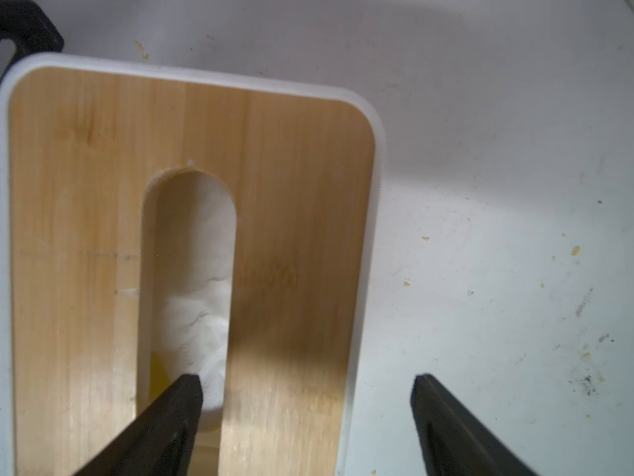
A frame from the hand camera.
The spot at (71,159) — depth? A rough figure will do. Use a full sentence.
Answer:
The spot at (71,159) sits 8cm from the camera.
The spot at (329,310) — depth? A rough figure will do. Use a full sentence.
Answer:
The spot at (329,310) sits 9cm from the camera.
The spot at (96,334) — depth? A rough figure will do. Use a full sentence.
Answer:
The spot at (96,334) sits 9cm from the camera.
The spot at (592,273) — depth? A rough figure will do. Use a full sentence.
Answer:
The spot at (592,273) sits 20cm from the camera.
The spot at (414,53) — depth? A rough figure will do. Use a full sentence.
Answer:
The spot at (414,53) sits 16cm from the camera.
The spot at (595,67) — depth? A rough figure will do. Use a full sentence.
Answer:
The spot at (595,67) sits 17cm from the camera.
